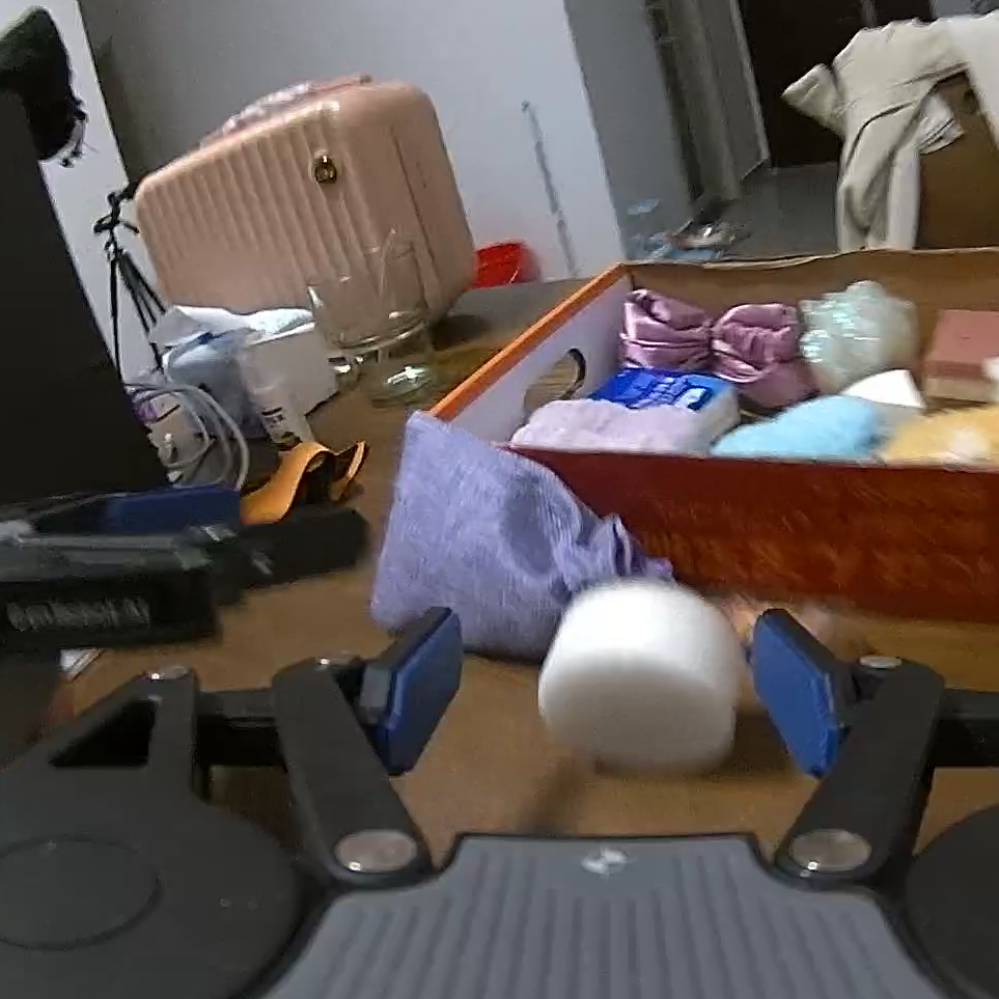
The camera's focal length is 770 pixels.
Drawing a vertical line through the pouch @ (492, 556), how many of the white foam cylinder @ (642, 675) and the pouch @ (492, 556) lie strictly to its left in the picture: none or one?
None
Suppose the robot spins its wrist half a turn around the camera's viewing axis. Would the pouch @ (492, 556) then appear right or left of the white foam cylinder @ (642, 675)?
Right
